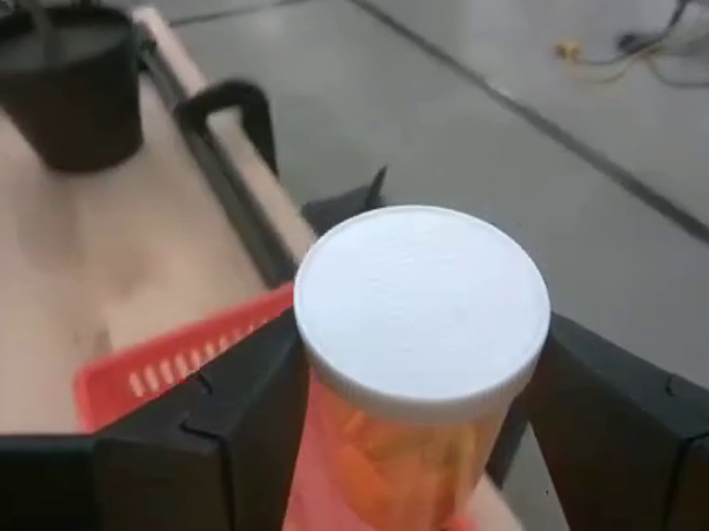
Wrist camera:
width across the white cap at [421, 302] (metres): 0.041
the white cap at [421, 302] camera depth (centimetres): 9.0
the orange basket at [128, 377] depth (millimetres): 238
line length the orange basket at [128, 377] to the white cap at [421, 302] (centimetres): 19.3
